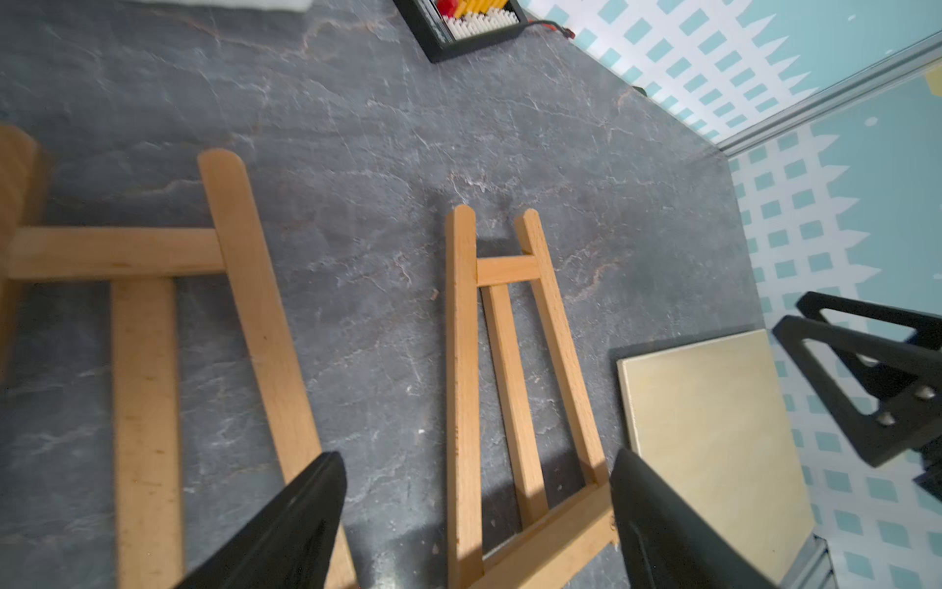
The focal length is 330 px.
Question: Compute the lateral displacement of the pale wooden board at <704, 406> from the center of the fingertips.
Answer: Right by 29.3 cm

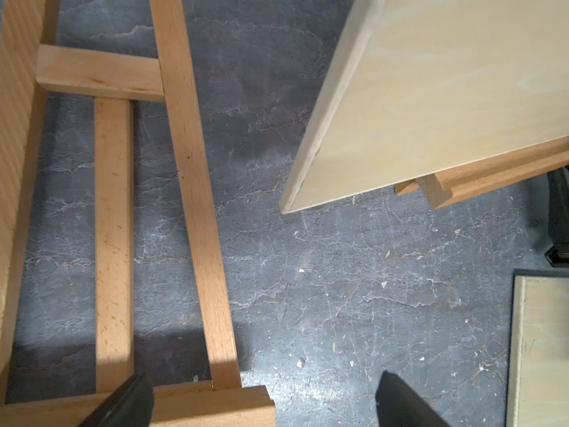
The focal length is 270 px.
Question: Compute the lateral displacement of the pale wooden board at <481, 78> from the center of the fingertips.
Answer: Right by 8.9 cm

